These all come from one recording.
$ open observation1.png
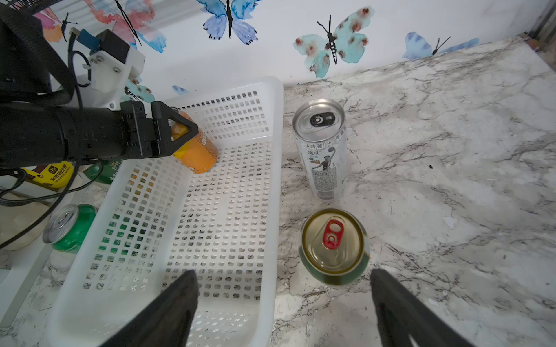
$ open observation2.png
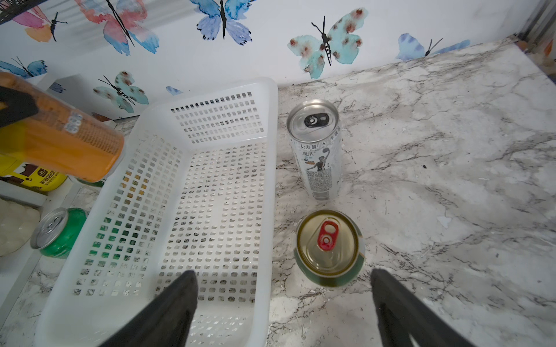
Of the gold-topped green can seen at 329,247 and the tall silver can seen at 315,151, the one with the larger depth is the tall silver can.
